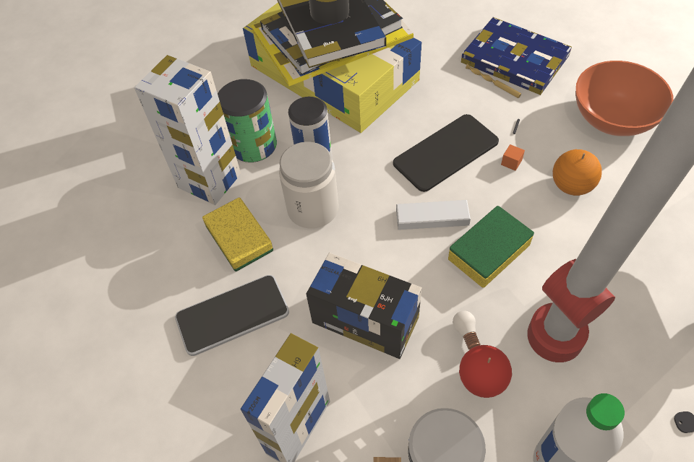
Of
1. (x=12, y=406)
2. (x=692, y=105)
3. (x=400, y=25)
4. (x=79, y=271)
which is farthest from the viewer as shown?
(x=400, y=25)

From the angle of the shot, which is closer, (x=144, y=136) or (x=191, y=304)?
(x=191, y=304)

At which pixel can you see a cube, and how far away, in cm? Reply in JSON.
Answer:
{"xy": [512, 157], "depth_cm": 95.4}

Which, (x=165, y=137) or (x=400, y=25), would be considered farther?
(x=400, y=25)

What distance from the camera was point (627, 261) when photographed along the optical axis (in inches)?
34.51

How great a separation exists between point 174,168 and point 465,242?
42.5 cm

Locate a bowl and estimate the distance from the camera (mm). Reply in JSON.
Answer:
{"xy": [622, 97], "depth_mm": 1031}

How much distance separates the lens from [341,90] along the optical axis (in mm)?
981

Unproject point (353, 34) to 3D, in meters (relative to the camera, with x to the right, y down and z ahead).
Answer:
(0.009, -0.293, 0.966)

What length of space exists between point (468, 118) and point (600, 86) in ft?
0.711

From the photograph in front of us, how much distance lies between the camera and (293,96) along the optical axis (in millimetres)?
1079

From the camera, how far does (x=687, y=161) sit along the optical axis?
1.732 feet

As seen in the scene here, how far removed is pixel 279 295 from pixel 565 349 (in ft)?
1.201

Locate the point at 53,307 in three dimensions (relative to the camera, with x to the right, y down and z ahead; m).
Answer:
(-0.397, 0.104, 0.880)

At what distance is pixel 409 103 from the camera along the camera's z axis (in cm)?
105.7

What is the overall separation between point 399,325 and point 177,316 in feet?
0.991

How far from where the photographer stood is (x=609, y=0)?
117.4cm

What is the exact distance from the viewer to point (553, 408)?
0.772 m

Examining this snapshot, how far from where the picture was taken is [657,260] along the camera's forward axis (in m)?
0.875
